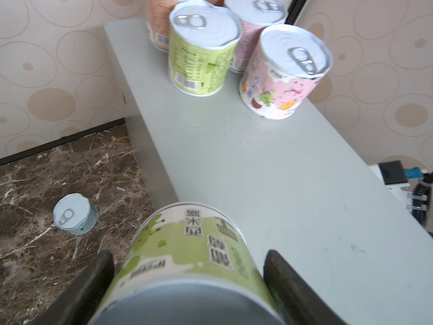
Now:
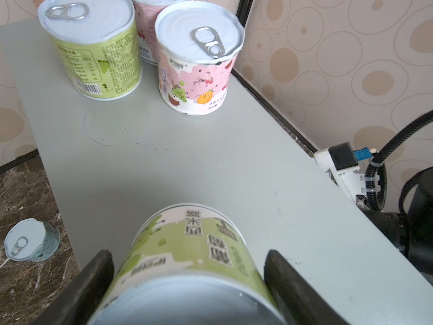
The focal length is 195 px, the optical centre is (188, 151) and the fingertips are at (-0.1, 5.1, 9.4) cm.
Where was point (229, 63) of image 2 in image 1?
[319, 80]
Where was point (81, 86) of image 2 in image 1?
[182, 81]
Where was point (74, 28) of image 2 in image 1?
[197, 35]
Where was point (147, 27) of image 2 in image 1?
[242, 41]
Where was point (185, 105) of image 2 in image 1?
[267, 109]
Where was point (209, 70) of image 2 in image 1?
[303, 83]
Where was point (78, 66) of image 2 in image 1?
[191, 65]
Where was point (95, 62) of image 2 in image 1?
[205, 64]
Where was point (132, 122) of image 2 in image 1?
[219, 117]
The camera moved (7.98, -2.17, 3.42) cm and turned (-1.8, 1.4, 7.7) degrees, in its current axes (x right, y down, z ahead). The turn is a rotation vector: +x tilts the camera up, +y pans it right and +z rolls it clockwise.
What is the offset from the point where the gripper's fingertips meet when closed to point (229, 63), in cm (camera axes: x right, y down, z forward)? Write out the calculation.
In image 1: (319, 80)
Lens distortion: small
With the camera's turn undone = (319, 80) rotated by (1.8, -1.4, -7.7) degrees = (303, 57)
Shift in x = 303 − 229 = 74 px
Pixels from centre = 303 − 188 = 115 px
Depth = (focal length × move right − pixels from centre × move ahead) ÷ shift = (195 × 7.98 − 115 × 3.42) ÷ 74 = (1556.1 − 393.3) ÷ 74 = 1162.8 ÷ 74 = 15.7 cm
Right of the camera ≈ 3.4 cm
Down from the camera ≈ -6.7 cm
Offset = (right, down, depth) − fingertips = (3.4, -6.7, 15.7) − (-0.1, 5.1, 9.4) = (3.5, -11.8, 6.3) cm
Is that point where the fingertips would close? no
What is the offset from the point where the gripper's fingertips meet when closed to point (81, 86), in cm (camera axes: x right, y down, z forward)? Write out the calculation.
In image 1: (182, 81)
Lens distortion: small
With the camera's turn undone = (182, 81) rotated by (1.8, -1.4, -7.7) degrees = (167, 76)
Shift in x = 167 − 81 = 86 px
Pixels from centre = 167 − 188 = -21 px
Depth = (focal length × move right − pixels from centre × move ahead) ÷ shift = (195 × 7.98 − (-21) × 3.42) ÷ 86 = (1556.1 − (-71.82)) ÷ 86 = 1627.92 ÷ 86 = 18.9 cm
Right of the camera ≈ -10.3 cm
Down from the camera ≈ -6.0 cm
Offset = (right, down, depth) − fingertips = (-10.3, -6.0, 18.9) − (-0.1, 5.1, 9.4) = (-10.2, -11.1, 9.5) cm
Is that point where the fingertips would close? no
